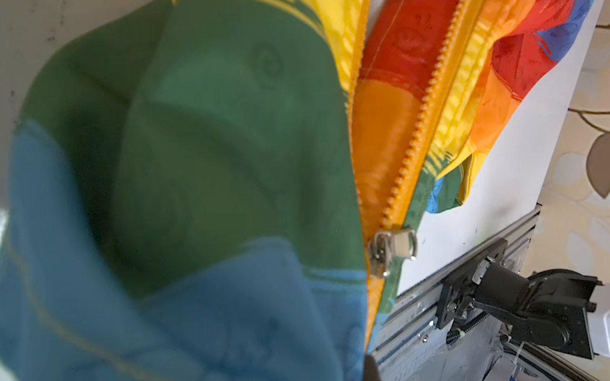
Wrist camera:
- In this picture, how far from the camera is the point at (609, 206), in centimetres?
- 59.7 centimetres
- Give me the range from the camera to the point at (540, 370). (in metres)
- 0.719 metres
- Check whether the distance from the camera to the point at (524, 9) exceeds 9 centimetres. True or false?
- true
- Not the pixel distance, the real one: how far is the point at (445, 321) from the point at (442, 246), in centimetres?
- 11.6 centimetres
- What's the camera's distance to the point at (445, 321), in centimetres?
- 44.2 centimetres
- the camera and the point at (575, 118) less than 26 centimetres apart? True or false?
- false
